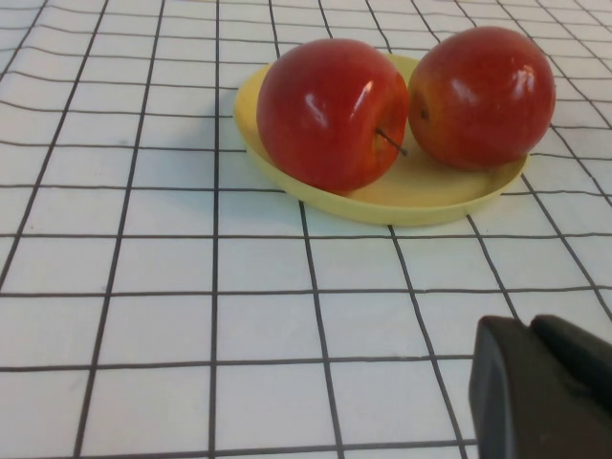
From the image, the width of the apple located at (332,91) is estimated at 8.1 cm.
As for the yellow plate located at (419,191) and the apple located at (332,91), the farther away is the yellow plate.
